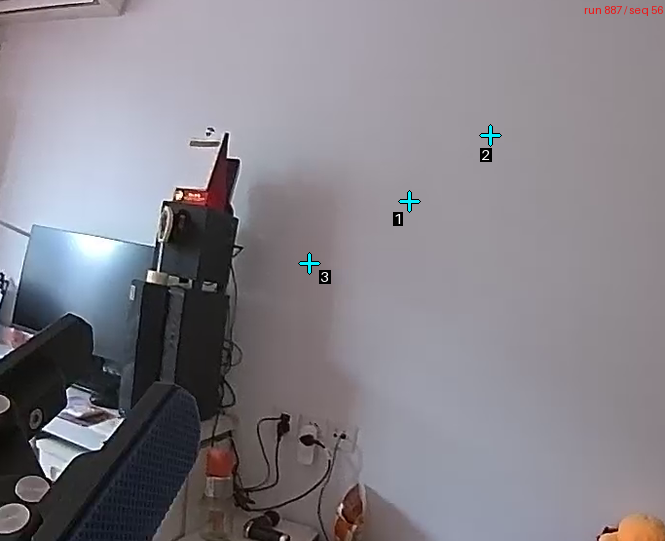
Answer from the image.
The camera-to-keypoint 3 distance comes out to 5.7 feet.
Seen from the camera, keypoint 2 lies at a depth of 5.4 feet.
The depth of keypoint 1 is 5.5 feet.
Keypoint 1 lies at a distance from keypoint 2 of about 1.0 feet.
